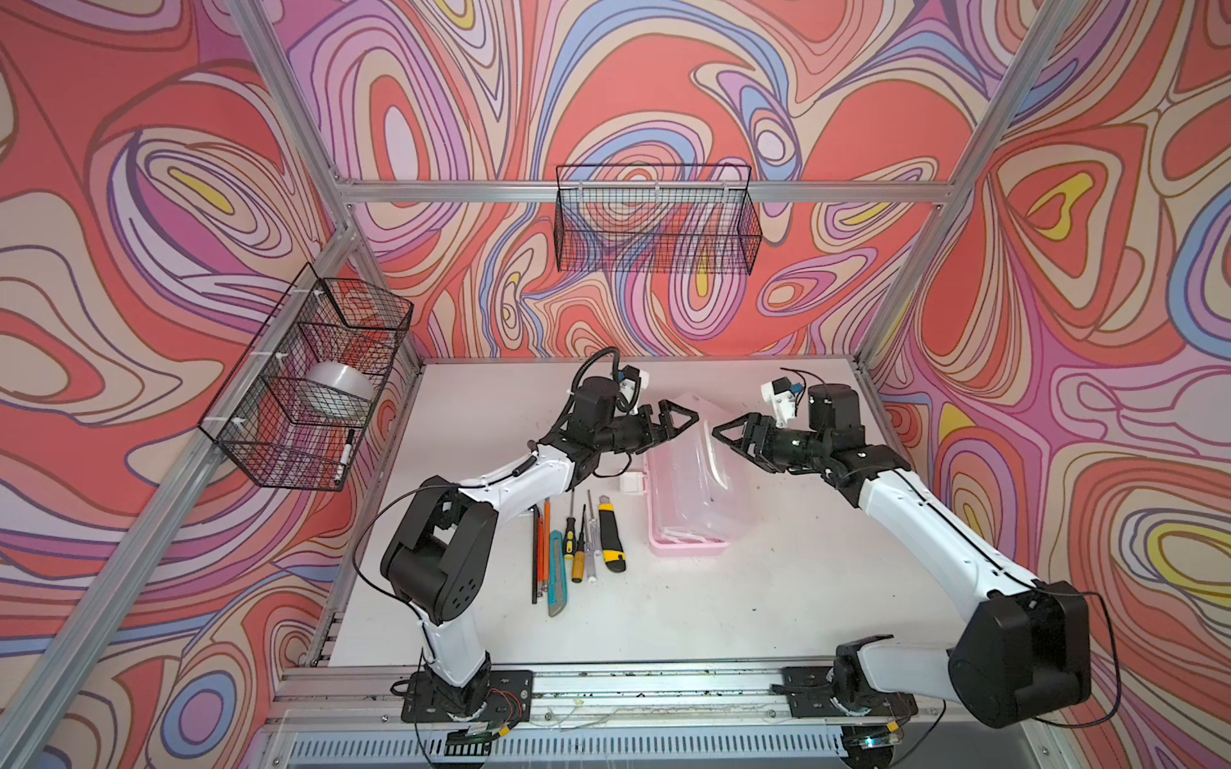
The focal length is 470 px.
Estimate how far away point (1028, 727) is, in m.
0.72
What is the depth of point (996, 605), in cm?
41.7
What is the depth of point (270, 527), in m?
0.76
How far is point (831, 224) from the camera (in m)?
1.01
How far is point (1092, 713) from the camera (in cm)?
67.2
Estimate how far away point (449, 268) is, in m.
1.07
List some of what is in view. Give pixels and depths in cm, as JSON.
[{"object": "black yellow box cutter", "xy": [615, 557], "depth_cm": 88.7}, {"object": "amber handled screwdriver", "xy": [578, 567], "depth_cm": 86.6}, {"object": "black yellow screwdriver", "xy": [569, 539], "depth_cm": 89.7}, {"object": "silver tape roll", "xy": [345, 376], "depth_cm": 75.1}, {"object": "teal utility knife", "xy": [557, 595], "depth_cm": 83.9}]
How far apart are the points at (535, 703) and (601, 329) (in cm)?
82.5
